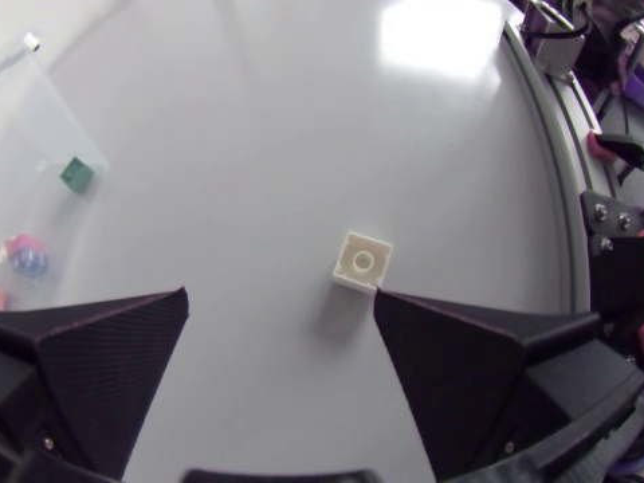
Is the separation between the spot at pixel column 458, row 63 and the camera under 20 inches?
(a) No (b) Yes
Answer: b
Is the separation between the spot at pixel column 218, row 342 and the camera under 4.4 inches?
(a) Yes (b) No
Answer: b
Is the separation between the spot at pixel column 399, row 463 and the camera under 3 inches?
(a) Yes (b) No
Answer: b
